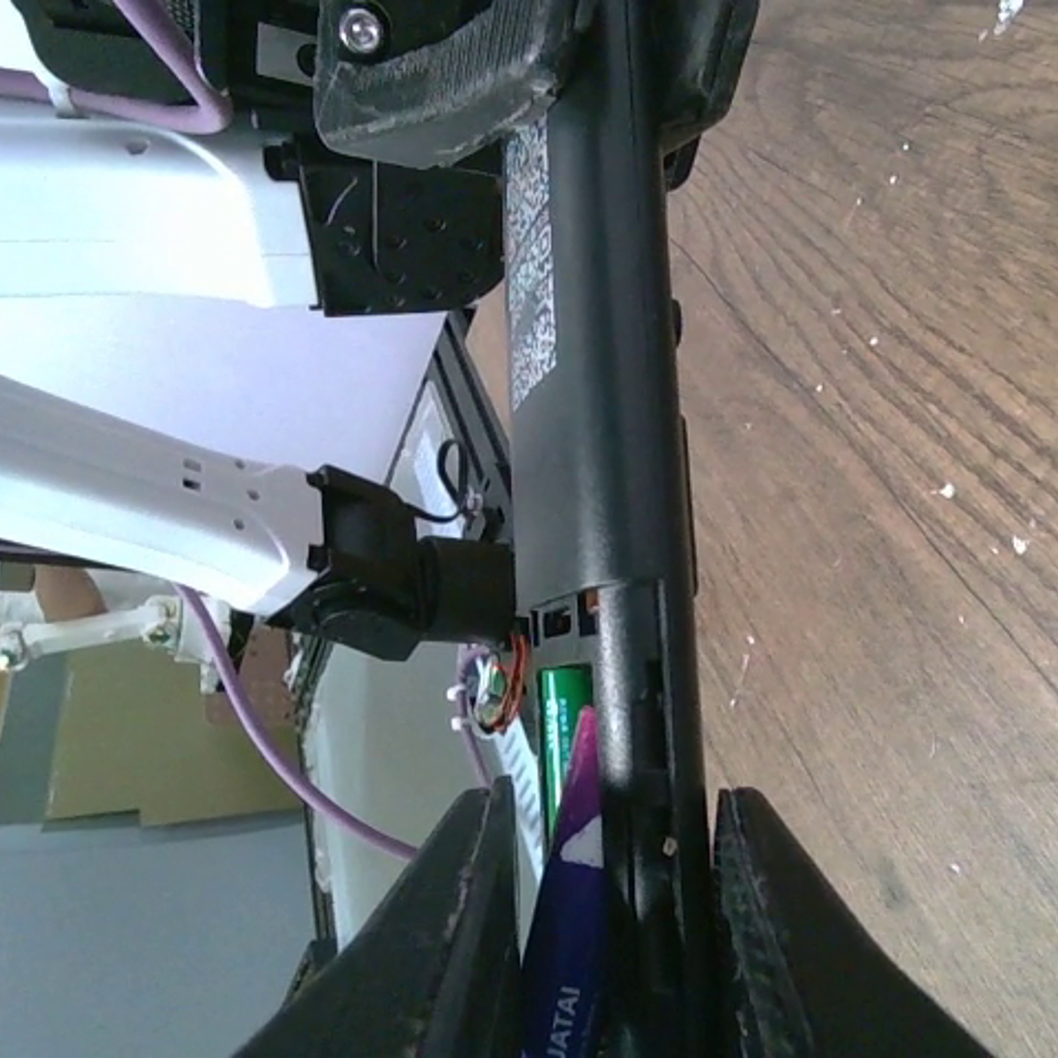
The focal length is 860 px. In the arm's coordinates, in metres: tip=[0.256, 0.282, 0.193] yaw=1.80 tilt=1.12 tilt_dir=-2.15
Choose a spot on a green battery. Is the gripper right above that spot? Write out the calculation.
Green battery: at (567, 688)
Spot straight below the gripper: (653, 839)
Gap right in the image ≈ -0.009 m
Gap up in the image ≈ 0.016 m
Image right, in the arm's axes = (cos(yaw), sin(yaw)) = (cos(1.80), sin(1.80)) = (-0.227, 0.974)
Image up, in the arm's axes = (-sin(yaw), cos(yaw)) = (-0.974, -0.227)
Move = gap right · image right + gap up · image up = -0.009 · (-0.227, 0.974) + 0.016 · (-0.974, -0.227) = (-0.014, -0.012) m
Target = tip + move = (0.256, 0.282) + (-0.014, -0.012) = (0.242, 0.270) m
Distance to move = √((-0.014)² + (-0.012)²) = 0.018 m
Lined up (within 0.02 m)? 0.018 < 0.02, so yes
